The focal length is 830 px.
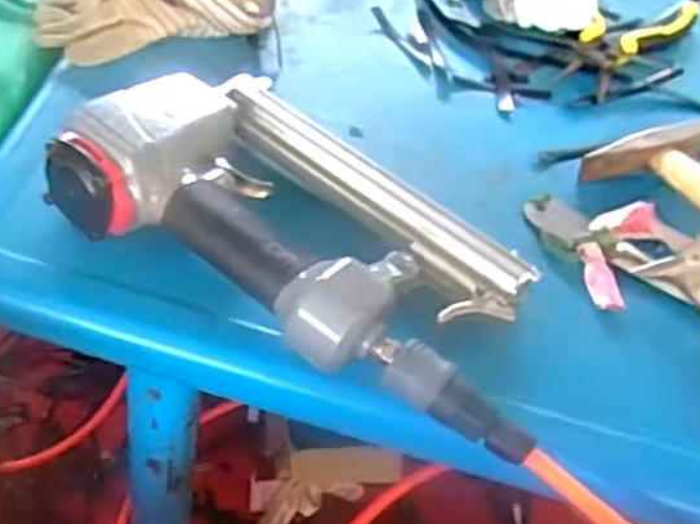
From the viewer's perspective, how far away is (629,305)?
50.8 cm

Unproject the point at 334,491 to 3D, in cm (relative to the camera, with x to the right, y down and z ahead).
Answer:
(-2.1, 25.3, 91.4)

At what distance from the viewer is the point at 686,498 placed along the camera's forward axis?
0.470m

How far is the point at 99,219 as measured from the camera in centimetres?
42.8

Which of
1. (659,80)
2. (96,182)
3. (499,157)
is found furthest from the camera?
(659,80)

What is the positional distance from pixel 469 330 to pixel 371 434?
0.322 ft

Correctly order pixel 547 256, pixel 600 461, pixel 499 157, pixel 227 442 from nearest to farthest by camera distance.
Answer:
pixel 600 461
pixel 547 256
pixel 499 157
pixel 227 442

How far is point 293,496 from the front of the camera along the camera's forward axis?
2.929 feet

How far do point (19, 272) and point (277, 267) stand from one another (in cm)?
14.5

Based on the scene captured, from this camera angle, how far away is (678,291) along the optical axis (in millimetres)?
516

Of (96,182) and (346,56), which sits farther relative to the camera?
(346,56)

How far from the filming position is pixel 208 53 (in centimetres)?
58.7

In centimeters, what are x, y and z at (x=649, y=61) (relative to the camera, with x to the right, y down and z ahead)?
(20.5, -14.2, 67.2)

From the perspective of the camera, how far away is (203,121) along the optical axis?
1.523 ft

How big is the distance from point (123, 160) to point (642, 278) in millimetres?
301

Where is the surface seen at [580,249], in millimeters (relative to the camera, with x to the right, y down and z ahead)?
(128, -6, 526)

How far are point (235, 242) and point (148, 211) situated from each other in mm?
49

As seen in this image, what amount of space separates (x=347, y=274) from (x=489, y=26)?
33.6cm

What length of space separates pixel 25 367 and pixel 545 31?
0.634 meters

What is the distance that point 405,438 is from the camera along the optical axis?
1.369 feet

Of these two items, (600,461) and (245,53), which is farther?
(245,53)

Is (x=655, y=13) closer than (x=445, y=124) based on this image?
No

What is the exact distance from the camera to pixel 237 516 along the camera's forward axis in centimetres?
89.0
